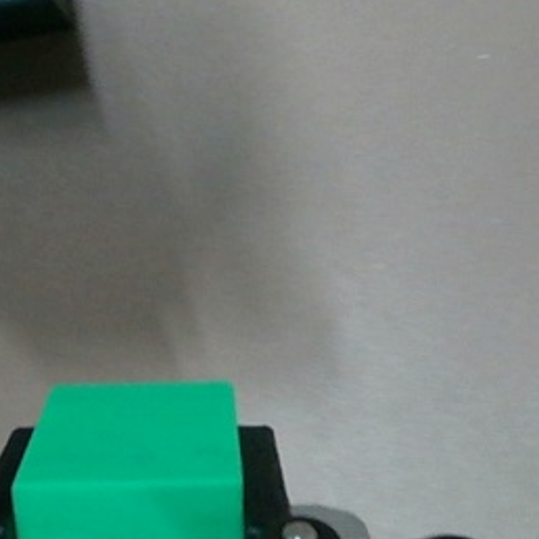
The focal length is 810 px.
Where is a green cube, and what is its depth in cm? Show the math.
Location: (128, 485)
Edges: (18, 533), (244, 525)
Size in pixels = √((244 - 18)² + (533 - 525)²) = 226 px
Actual size ≈ 3.3 cm
Distance from the camera = focal length × actual size / size in pixels = 810 × 3.3 / 226 = 11.8 cm
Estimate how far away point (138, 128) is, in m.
0.22
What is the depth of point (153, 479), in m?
0.12
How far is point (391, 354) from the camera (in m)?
0.21
